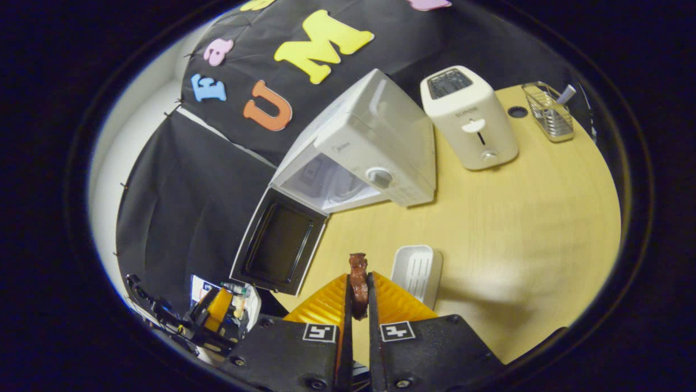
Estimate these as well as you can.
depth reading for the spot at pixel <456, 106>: 19cm
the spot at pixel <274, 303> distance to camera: 109cm
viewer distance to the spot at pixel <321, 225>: 59cm
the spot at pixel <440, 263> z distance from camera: 23cm
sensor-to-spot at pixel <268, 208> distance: 50cm
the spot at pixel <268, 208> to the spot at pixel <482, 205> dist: 53cm
